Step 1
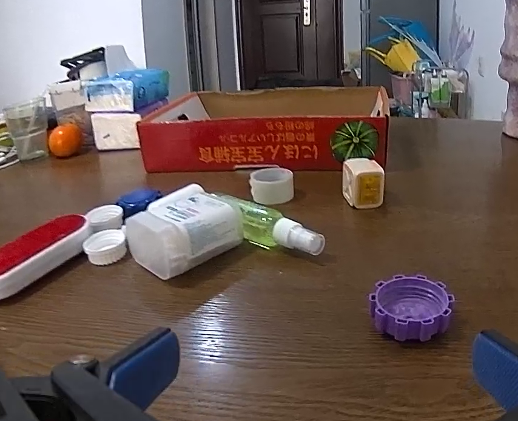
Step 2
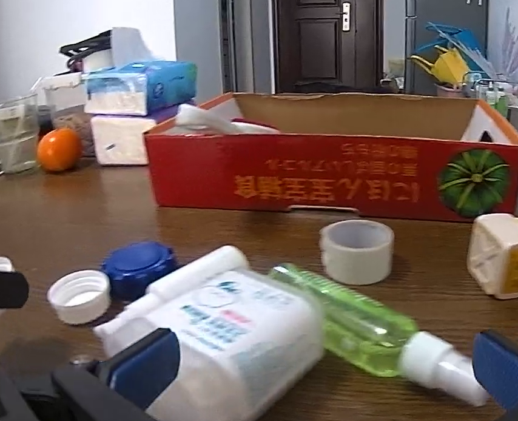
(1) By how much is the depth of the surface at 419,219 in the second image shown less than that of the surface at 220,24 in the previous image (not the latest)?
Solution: 3995 millimeters
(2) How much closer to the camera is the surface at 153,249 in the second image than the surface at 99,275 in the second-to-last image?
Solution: 72 millimeters
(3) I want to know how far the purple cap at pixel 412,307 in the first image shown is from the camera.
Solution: 269 millimeters
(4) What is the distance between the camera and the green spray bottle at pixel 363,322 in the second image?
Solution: 199 millimeters
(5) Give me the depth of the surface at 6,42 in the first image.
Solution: 3021 millimeters
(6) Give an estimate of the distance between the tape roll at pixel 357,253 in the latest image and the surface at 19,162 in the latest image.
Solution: 526 millimeters
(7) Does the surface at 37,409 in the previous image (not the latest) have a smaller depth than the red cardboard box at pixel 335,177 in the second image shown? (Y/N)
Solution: Y
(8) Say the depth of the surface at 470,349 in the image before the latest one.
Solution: 249 millimeters
